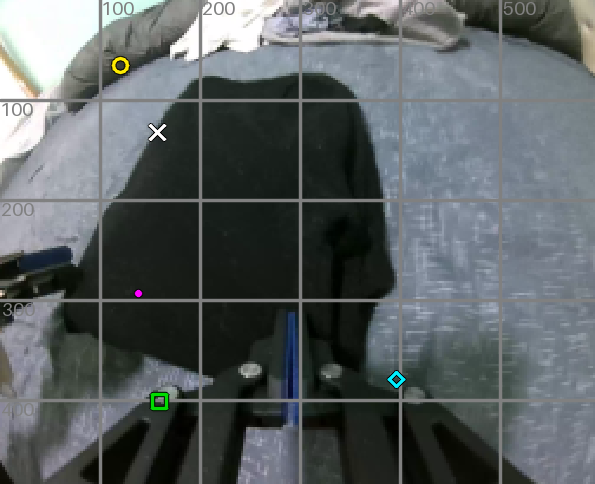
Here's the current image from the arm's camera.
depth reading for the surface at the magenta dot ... 14.0 cm.
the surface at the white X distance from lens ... 23.6 cm.
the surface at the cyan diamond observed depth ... 12.4 cm.
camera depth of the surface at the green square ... 5.7 cm.
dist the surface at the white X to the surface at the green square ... 26.4 cm.
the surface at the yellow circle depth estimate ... 59.1 cm.
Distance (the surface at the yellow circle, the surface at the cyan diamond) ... 104.8 cm.
